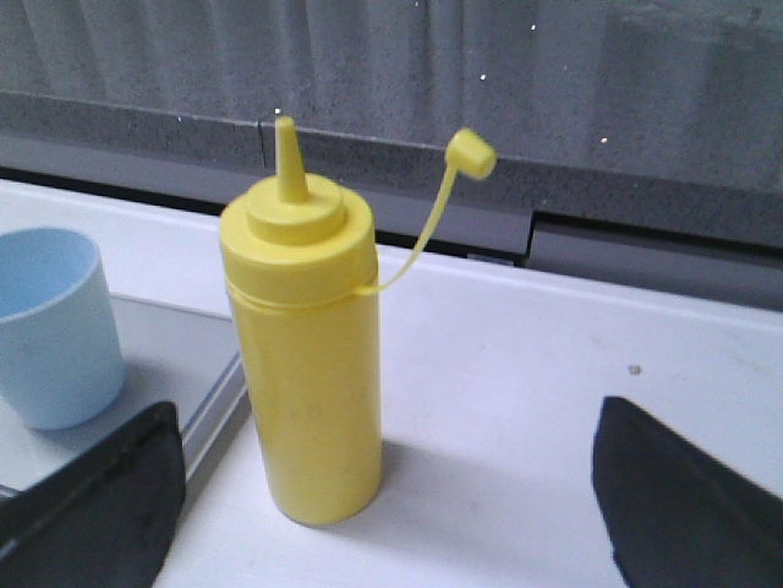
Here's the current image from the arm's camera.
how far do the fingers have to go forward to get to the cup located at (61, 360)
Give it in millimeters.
155 millimeters.

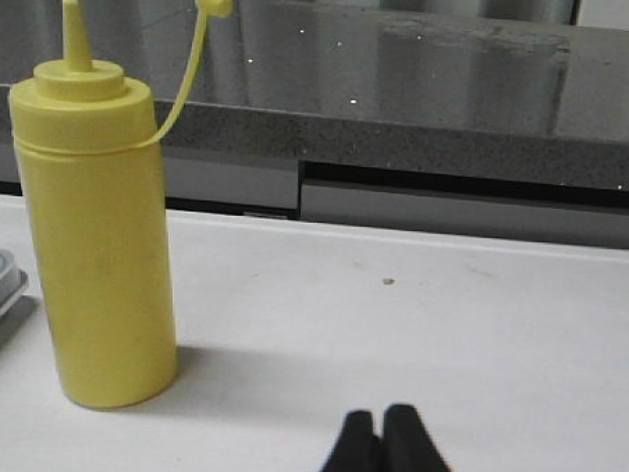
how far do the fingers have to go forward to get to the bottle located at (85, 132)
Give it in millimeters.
199 millimeters.

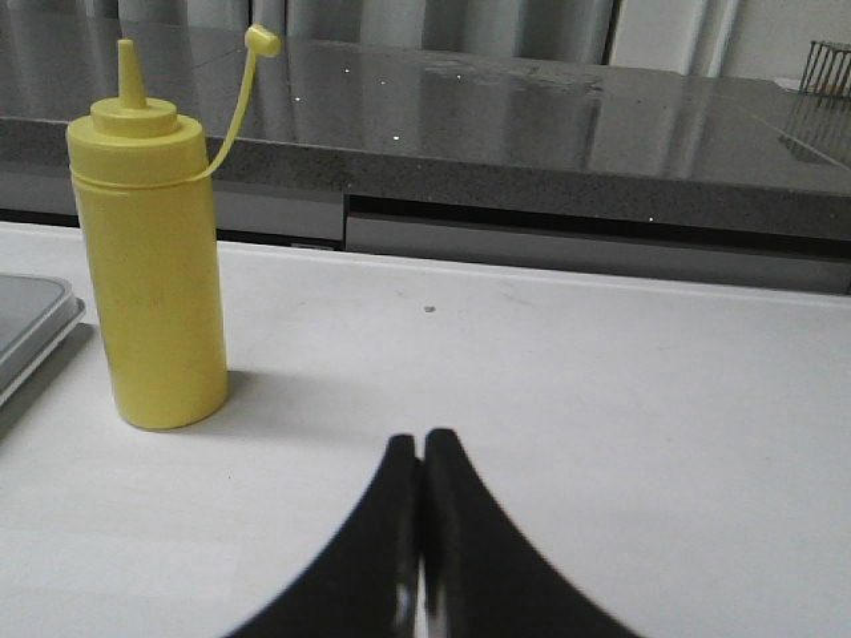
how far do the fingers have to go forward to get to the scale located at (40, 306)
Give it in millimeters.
278 millimeters.

